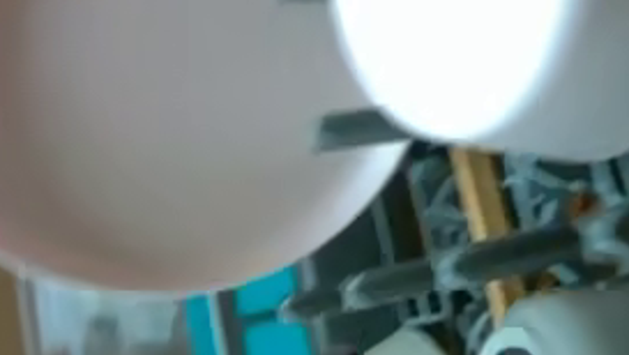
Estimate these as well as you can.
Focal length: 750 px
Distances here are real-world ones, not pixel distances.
[INFO] distance from point <309, 97> to point <282, 95>: 10 mm
[INFO] camera range to point <309, 97>: 275 mm
[INFO] point <298, 333> distance from viewpoint: 324 mm
[INFO] point <282, 95> camera distance: 276 mm
[INFO] point <411, 328> vs point <429, 19> nearer camera: Point <429, 19>
[INFO] distance between point <268, 8> and point <565, 68>: 161 mm
[INFO] point <268, 8> depth: 283 mm
[INFO] point <565, 68> distance to camera: 143 mm
